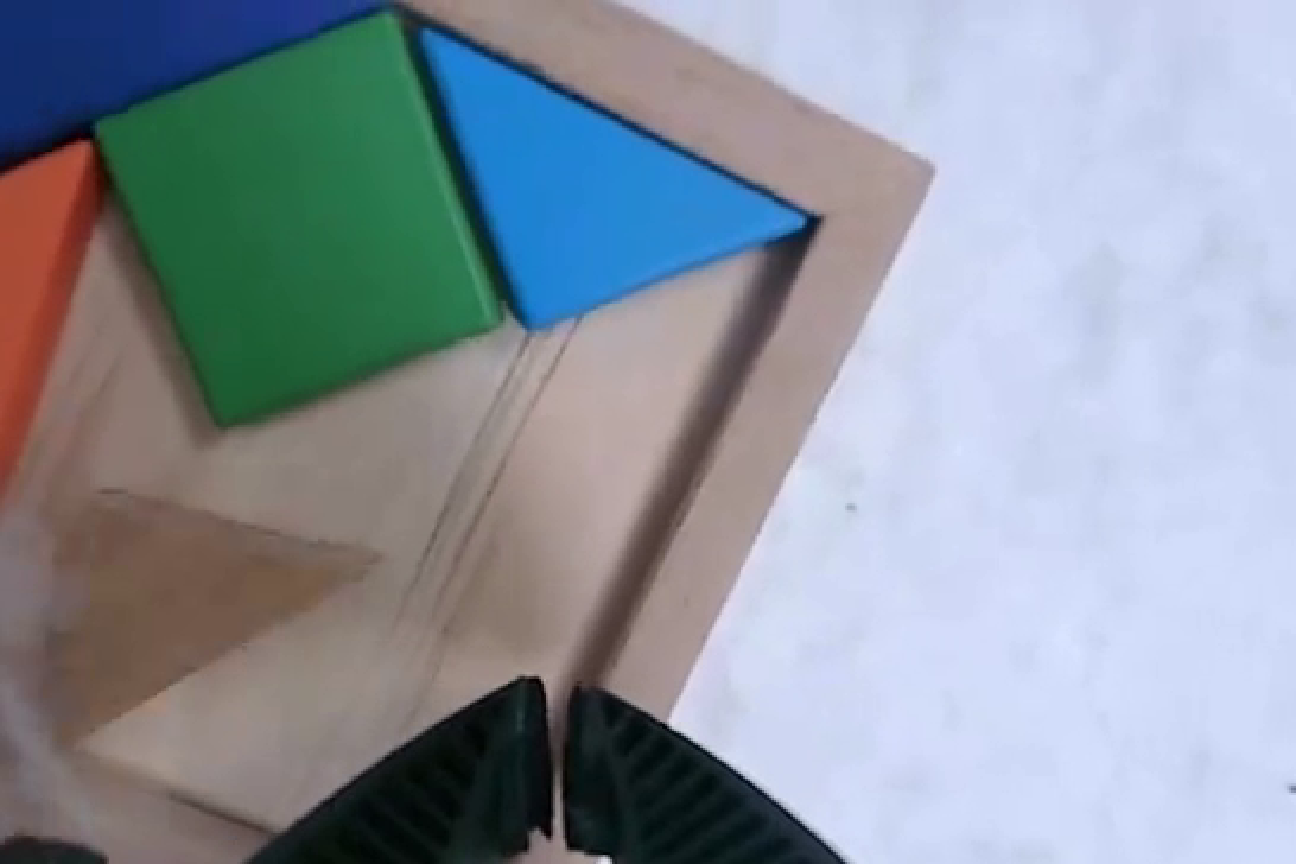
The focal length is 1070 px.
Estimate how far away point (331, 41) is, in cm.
11.5
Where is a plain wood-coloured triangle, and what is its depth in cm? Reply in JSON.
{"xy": [157, 594], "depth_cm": 13.5}
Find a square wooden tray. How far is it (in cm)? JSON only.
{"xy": [763, 475], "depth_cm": 13.3}
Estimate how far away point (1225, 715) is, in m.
0.143
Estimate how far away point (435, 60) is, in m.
0.116
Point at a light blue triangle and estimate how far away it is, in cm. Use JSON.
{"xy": [596, 191], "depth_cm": 12.0}
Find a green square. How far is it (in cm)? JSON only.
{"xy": [288, 214], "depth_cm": 11.8}
